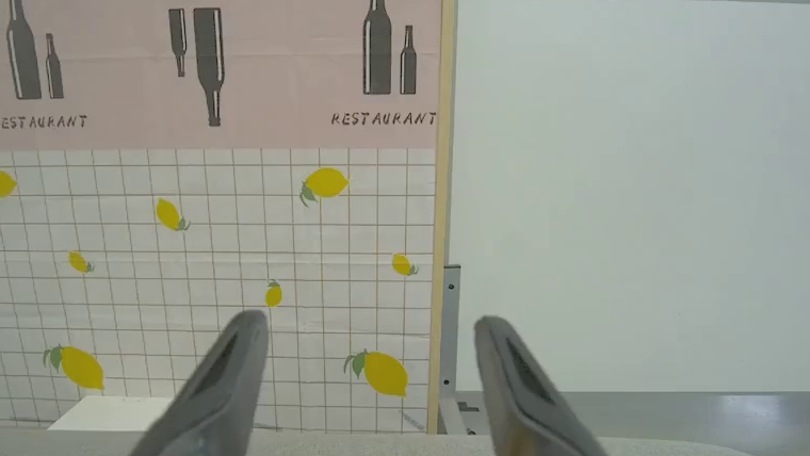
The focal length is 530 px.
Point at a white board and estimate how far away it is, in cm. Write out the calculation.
Pixel: (733, 158)
Edge pixels: (738, 391), (743, 3)
Size in the image = √((743 - 738)² + (391 - 3)²) = 388 px
Physical size ≈ 76.5 cm
Distance = focal length × physical size / size in the image = 530 × 76.5 / 388 = 104.5 cm
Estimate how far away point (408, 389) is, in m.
0.96
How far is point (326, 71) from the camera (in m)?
0.83
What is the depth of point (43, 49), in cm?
84.2
